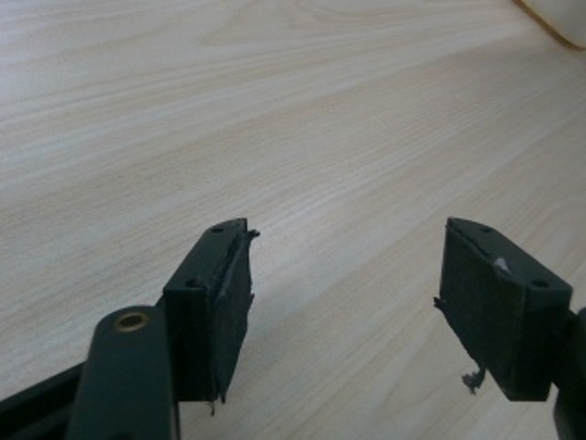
Query: Estimate depth: the surface at [510, 116]. (in m)
Result: About 0.243 meters.
Query: How far away does the surface at [414, 358] sit from the point where this was shot (m)?
Result: About 0.140 meters.
Query: How far is the surface at [314, 255] from where the picture was taken (m)?
Result: About 0.152 meters.
